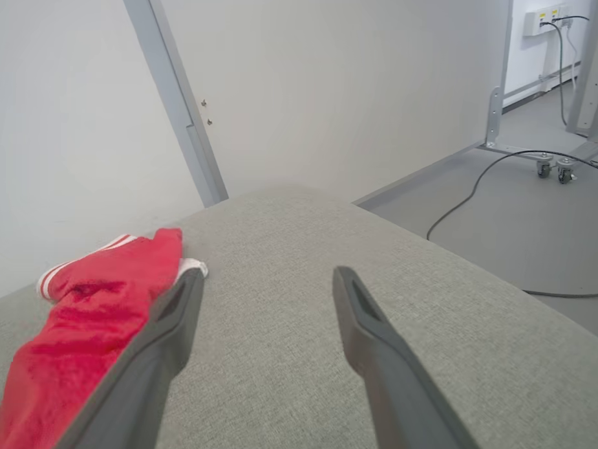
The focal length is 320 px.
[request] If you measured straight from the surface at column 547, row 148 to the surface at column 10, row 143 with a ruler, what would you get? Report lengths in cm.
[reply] 150.1 cm or so.
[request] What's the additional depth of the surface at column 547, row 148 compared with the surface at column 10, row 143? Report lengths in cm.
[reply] About 77.0 cm further away.
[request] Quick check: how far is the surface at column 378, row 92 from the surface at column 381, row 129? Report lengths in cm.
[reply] About 10.0 cm apart.
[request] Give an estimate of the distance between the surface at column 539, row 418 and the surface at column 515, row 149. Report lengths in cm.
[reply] approx 126.7 cm
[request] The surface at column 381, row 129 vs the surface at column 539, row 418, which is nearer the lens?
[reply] The surface at column 539, row 418 is closer to the camera.
